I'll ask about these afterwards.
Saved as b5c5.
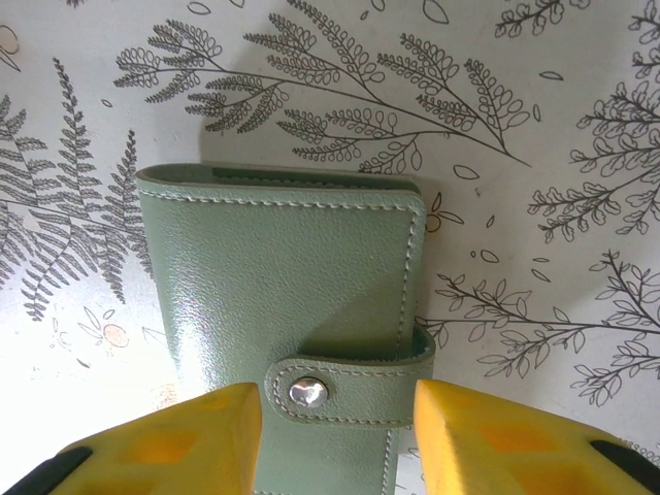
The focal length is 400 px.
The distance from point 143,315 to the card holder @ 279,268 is 74 millimetres.
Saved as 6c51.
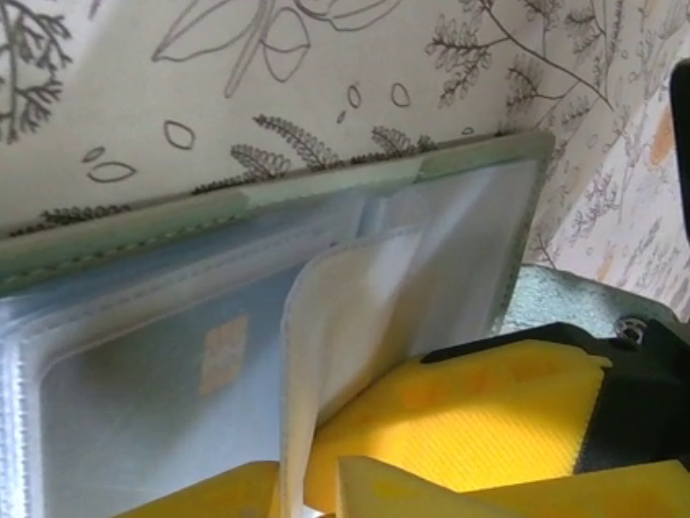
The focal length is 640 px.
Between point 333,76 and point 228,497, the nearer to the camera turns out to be point 228,497.
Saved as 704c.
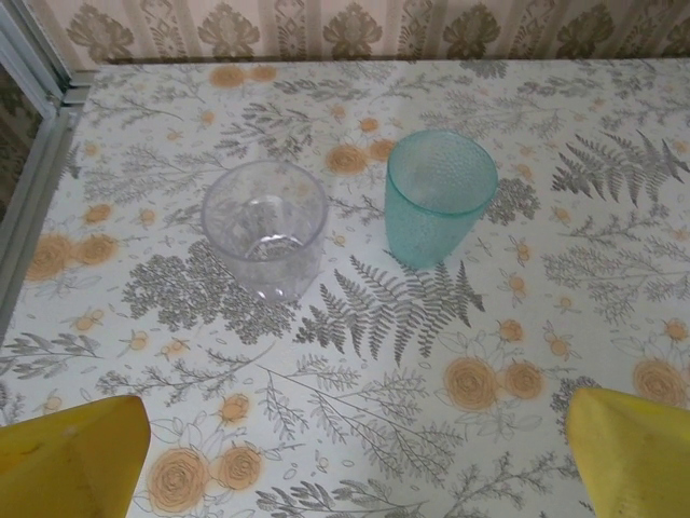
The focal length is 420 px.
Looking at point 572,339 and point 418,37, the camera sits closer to point 572,339.
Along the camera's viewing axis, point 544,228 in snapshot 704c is 389 millimetres out.
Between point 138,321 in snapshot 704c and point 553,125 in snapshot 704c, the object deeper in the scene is point 553,125 in snapshot 704c.
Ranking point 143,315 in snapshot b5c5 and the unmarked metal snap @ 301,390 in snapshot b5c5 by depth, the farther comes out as point 143,315 in snapshot b5c5.
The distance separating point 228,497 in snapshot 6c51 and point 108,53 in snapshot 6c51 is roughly 54 millimetres.
